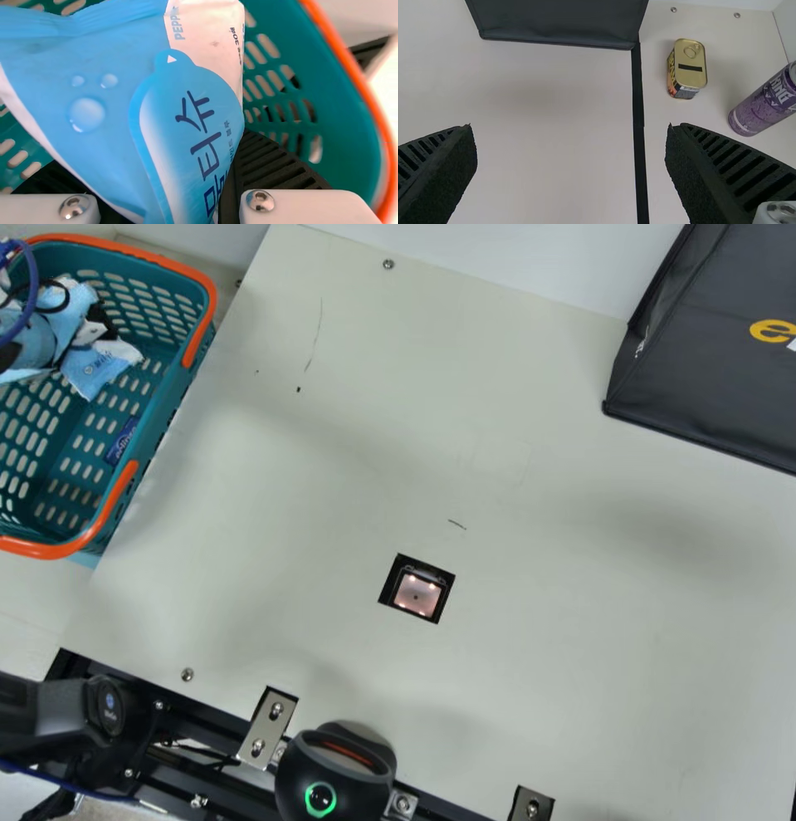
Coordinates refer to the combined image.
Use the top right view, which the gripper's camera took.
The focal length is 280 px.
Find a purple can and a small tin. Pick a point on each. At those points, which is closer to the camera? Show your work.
Purple can: at (772, 102), depth ≈ 39.2 cm
Small tin: at (689, 68), depth ≈ 47.9 cm
Compare the depths: 39.2 < 47.9
Closer: purple can
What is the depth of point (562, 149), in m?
0.449
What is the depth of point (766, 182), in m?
0.075
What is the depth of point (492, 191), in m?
0.413
